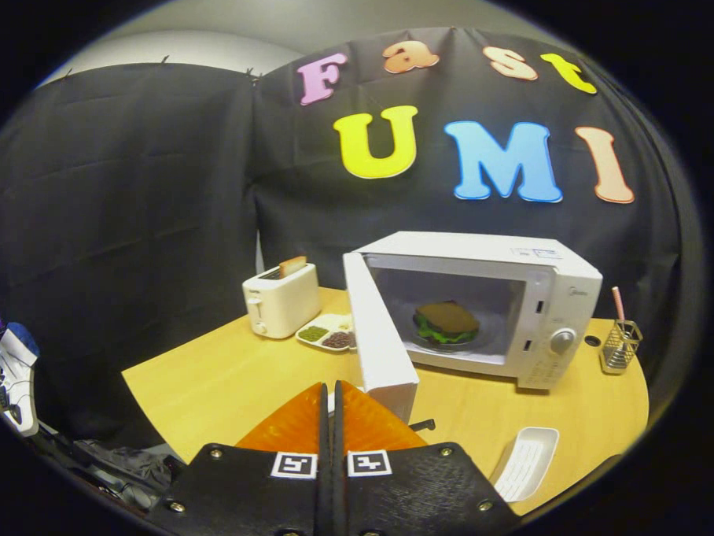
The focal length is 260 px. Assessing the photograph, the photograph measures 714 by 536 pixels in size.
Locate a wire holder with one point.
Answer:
(620,346)

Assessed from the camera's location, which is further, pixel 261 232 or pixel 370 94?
pixel 261 232

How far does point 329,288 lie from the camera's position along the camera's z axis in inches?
41.75

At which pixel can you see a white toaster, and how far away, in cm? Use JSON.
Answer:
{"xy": [281, 298], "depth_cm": 59.5}

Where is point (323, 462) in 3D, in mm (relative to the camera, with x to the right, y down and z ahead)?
(-9, 76, 63)

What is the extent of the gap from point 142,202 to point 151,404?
2.604 feet

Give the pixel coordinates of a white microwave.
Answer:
(490,304)

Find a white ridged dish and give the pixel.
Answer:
(524, 461)

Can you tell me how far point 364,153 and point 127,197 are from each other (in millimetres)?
883

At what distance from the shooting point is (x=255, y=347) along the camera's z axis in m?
0.56

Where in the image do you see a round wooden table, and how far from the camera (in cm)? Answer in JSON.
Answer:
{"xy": [230, 382], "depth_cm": 41.1}

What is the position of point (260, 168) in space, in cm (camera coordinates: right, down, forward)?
(-44.1, -55.2, 107.6)

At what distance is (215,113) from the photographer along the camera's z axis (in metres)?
0.82

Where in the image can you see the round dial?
(561,341)

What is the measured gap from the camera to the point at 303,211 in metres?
1.03

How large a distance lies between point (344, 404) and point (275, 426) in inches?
1.44

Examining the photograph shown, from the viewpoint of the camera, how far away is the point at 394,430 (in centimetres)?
8.5

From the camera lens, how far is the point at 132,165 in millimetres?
590

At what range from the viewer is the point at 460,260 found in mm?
358

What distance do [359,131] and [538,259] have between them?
79.3 centimetres

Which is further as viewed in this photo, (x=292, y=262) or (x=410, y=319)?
(x=292, y=262)

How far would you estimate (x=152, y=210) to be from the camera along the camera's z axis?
2.342 ft
